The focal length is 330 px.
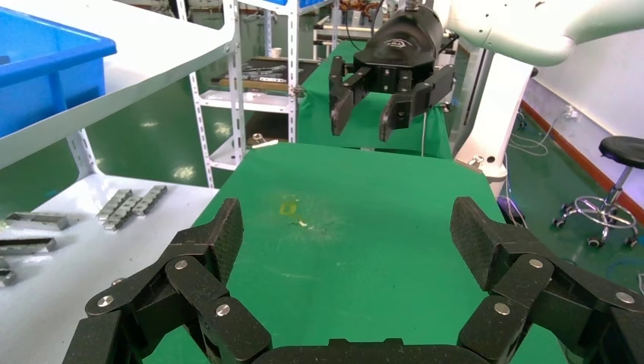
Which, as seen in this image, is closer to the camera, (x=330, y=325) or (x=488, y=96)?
(x=330, y=325)

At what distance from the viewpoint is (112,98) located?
1.259 feet

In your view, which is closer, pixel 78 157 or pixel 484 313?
pixel 484 313

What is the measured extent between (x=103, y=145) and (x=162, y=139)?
15.73 inches

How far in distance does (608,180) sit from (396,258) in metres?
2.643

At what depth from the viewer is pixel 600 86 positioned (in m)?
2.533

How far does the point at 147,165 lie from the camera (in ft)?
7.206

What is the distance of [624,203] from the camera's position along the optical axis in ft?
7.136

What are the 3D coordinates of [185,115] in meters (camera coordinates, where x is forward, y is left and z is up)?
(2.869, 1.194, 0.615)

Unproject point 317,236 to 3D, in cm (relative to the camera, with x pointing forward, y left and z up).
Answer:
(58.5, 0.9, -9.0)

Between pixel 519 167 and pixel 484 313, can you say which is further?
pixel 519 167

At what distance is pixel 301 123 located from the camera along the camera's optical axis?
138.9 cm

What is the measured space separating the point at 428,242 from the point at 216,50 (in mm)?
523

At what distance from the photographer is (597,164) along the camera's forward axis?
2.478m

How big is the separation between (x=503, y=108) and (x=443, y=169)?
0.943 meters

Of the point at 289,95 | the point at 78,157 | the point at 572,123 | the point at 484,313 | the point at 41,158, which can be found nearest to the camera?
the point at 484,313

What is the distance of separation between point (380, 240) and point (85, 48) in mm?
490

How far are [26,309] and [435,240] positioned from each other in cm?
70.9

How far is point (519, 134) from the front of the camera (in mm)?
3046

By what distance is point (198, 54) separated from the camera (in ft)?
1.840

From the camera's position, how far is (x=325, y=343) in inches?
16.62

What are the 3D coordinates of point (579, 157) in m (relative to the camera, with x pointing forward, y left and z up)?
(2.632, -2.067, 0.232)

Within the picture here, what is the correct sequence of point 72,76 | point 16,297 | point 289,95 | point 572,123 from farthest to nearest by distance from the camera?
1. point 572,123
2. point 289,95
3. point 16,297
4. point 72,76
